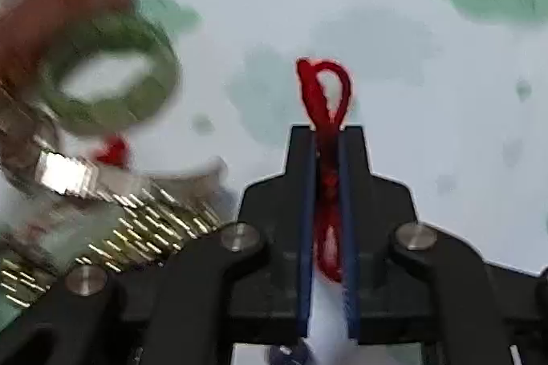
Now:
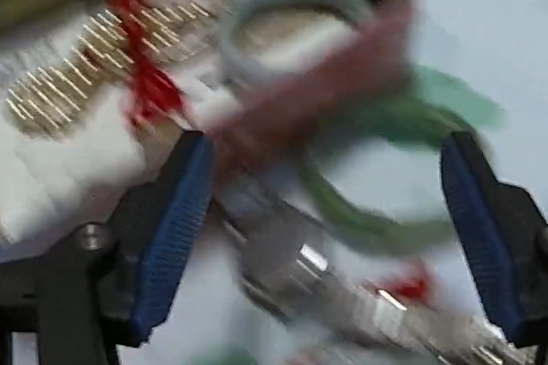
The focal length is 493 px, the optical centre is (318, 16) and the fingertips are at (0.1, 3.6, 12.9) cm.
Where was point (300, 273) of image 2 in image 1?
[34, 154]
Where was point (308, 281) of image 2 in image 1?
[40, 159]
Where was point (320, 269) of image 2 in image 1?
[46, 149]
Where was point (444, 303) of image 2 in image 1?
[134, 165]
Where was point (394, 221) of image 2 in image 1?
[89, 105]
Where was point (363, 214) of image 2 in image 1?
[72, 104]
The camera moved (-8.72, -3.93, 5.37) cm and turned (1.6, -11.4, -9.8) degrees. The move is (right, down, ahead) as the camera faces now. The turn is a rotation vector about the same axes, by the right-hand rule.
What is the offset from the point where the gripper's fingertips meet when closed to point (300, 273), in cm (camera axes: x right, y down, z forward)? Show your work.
Same point in image 1: (34, 154)
Lens distortion: too large to triangulate
Depth: about 14.8 cm
Right of the camera: about -0.6 cm
Down from the camera: about 8.5 cm
From the fingertips = (right, down, depth) - fingertips = (-0.6, 8.5, 14.8) - (0.1, 3.6, 12.9) = (-0.7, 4.9, 1.9) cm
Would closing now pinch that exact spot? no
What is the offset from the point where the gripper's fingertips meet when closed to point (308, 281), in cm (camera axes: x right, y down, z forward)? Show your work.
Same point in image 1: (40, 159)
Lens distortion: too large to triangulate
Depth: about 14.7 cm
Right of the camera: about -0.3 cm
Down from the camera: about 8.8 cm
From the fingertips = (right, down, depth) - fingertips = (-0.3, 8.8, 14.7) - (0.1, 3.6, 12.9) = (-0.4, 5.2, 1.8) cm
Would closing now pinch that exact spot? no
